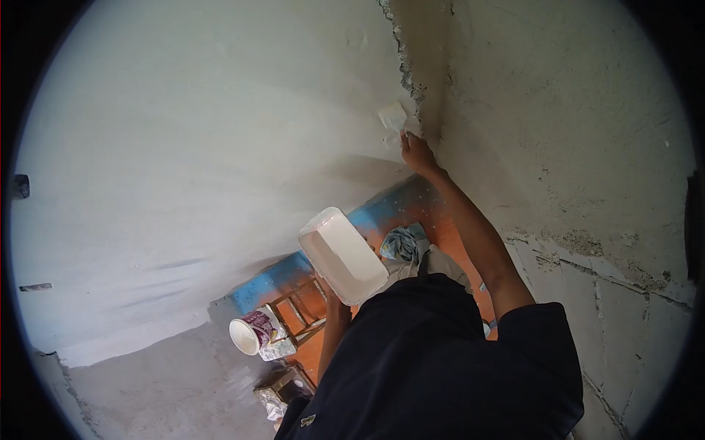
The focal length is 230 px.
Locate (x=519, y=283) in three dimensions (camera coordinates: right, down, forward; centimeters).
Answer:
(27.0, 9.2, 29.9)

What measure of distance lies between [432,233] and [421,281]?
3.195ft

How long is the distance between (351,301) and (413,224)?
1.127 metres

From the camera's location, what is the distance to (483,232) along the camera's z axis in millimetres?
390

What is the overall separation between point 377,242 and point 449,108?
1.044m

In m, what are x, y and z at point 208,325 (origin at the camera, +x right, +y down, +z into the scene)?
(-1.355, 0.878, 1.575)

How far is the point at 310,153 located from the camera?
21.55 inches

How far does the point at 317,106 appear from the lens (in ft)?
1.265

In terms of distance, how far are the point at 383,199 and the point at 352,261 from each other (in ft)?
3.581

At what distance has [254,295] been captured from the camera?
6.295 ft

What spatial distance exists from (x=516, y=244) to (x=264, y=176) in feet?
3.388

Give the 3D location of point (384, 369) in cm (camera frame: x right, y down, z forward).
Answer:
(3.7, 20.0, 27.3)

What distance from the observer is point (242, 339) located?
2.962ft

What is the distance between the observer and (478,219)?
1.329 feet

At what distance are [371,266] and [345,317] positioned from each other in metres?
0.141

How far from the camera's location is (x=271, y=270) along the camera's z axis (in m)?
1.829

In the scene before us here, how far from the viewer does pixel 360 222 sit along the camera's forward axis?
1583 mm

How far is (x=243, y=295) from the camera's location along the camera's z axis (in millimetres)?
1920
